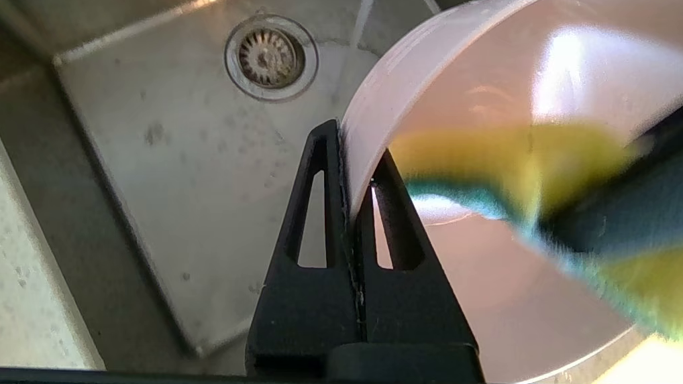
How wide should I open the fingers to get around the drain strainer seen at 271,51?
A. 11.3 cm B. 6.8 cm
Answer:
A.
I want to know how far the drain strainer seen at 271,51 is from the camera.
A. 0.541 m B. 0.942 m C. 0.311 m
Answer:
A.
